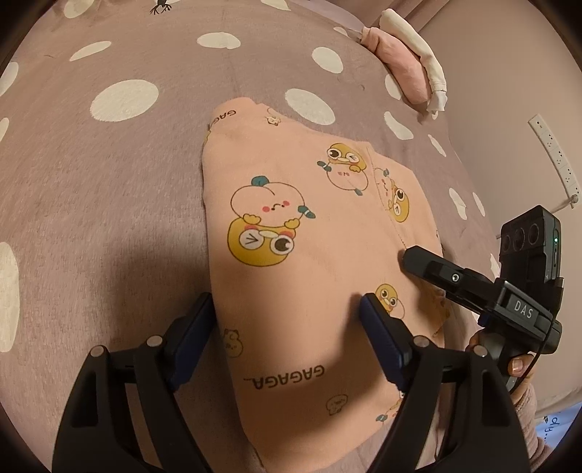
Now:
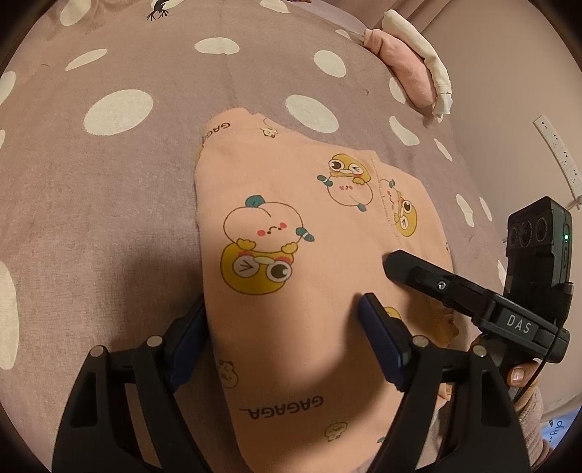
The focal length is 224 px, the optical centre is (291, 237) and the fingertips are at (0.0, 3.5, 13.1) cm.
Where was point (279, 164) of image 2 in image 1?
[282, 149]
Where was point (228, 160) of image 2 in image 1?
[235, 143]
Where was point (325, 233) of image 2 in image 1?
[325, 212]
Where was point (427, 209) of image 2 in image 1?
[419, 198]
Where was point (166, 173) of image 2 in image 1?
[173, 156]
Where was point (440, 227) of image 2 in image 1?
[431, 216]
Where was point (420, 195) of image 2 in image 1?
[413, 185]
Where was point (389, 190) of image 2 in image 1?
[383, 178]
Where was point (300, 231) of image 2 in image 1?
[302, 209]
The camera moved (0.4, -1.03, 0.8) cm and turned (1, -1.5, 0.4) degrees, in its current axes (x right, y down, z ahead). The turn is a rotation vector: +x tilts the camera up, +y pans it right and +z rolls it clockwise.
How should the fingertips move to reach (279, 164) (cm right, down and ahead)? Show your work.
Match in image 1: (282, 149)
Lens distortion: too large to triangulate
Estimated depth ≈ 12.5 cm
Right of the camera ≈ -0.7 cm
Down from the camera ≈ -4.3 cm
Offset = (right, down, depth) − fingertips = (-0.7, -4.3, 12.5) − (0.0, 3.5, 13.1) = (-0.7, -7.8, -0.6) cm
Between the fingers? no
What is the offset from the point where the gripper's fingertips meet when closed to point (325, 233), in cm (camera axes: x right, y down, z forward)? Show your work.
Match in image 1: (325, 212)
Lens distortion: small
Corrected for the turn = (325, 212) rotated by (-1, 1.5, -0.4) degrees = (331, 216)
Parallax in y = 216 − 233 = -17 px
Pixels from centre = 216 − 237 = -21 px
Depth = (focal length × move down − pixels from centre × move ahead) ÷ parallax = (224 × (-1.03) − (-21) × 0.8) ÷ (-17) = (-230.72 − (-16.8)) ÷ (-17) = -213.92 ÷ (-17) = 12.6 cm
Right of the camera = (x − centre x) × depth ÷ focal length = (325 − 291) × 12.6 ÷ 224 = 1.9 cm
Down from the camera = (y − centre y) × depth ÷ focal length = (233 − 237) × 12.6 ÷ 224 = -0.2 cm
Offset = (right, down, depth) − fingertips = (1.9, -0.2, 12.6) − (0.0, 3.5, 13.1) = (1.9, -3.7, -0.5) cm
Between the fingers? no
